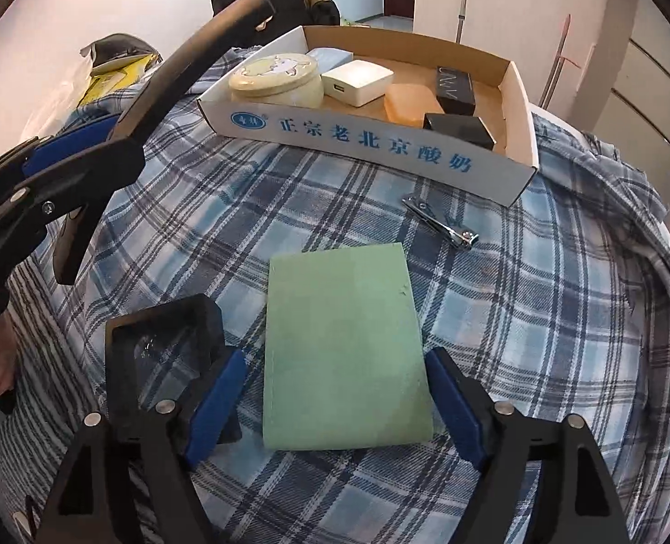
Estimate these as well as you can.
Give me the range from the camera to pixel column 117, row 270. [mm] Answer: 151
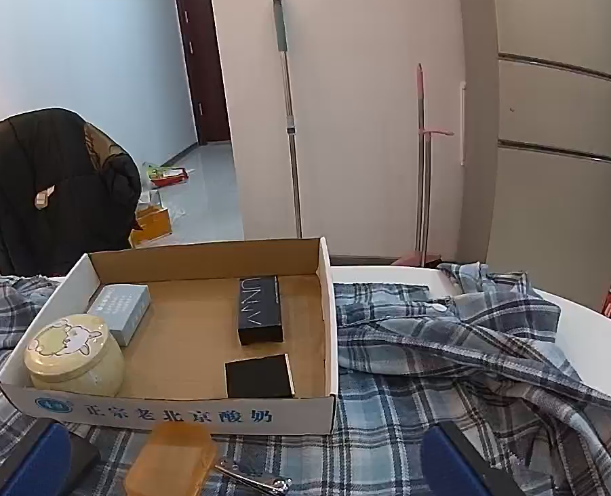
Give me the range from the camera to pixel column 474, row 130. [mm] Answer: 1352
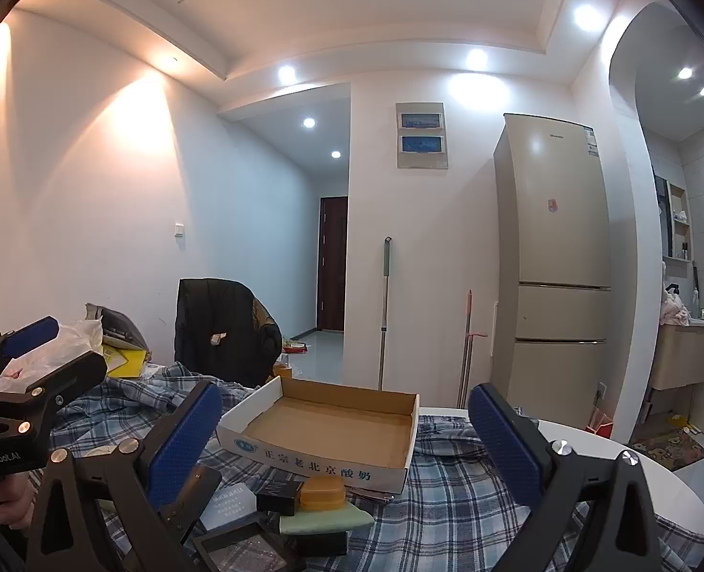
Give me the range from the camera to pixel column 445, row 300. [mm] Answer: 1667
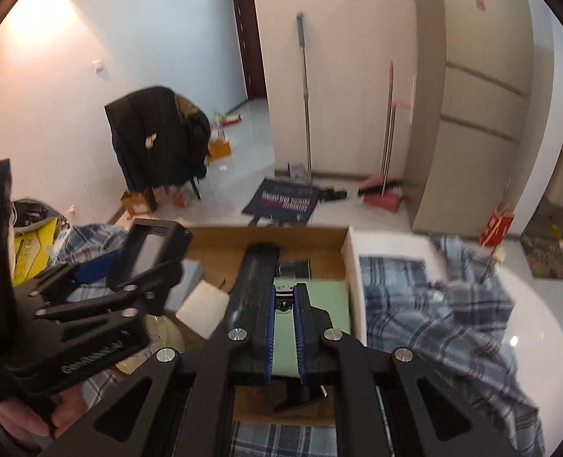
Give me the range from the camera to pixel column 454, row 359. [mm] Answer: 128
